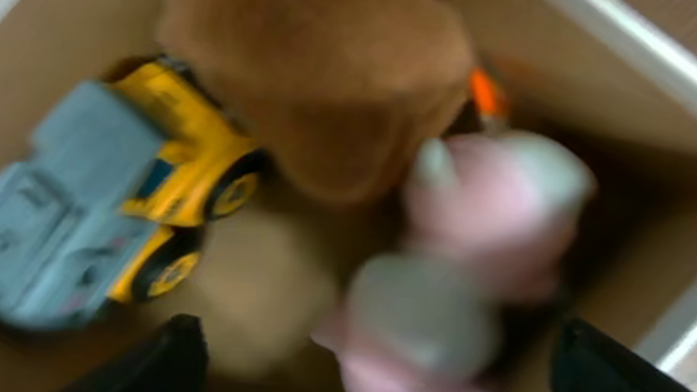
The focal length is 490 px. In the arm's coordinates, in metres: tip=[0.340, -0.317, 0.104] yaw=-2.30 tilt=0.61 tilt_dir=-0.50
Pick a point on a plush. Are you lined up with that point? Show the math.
Plush: at (320, 41)
Where the gripper would land, going straight down: (394, 301)
Offset right in the picture ≈ -0.018 m
Offset up in the picture ≈ 0.075 m
Picture right, in the arm's axes = (cos(yaw), sin(yaw)) = (cos(-2.30), sin(-2.30)) = (-0.666, -0.746)
Picture up, in the arm's axes = (-sin(yaw), cos(yaw)) = (0.746, -0.666)
Move = offset right × picture right + offset up × picture up = -0.018 × (-0.666, -0.746) + 0.075 × (0.746, -0.666) = (0.068, -0.037) m
Target = tip + move = (0.340, -0.317) + (0.068, -0.037) = (0.408, -0.354) m
Distance to move = √(0.068² + (-0.037)²) = 0.077 m
Lined up (within 0.02 m)? 0.077 ≥ 0.02, so no
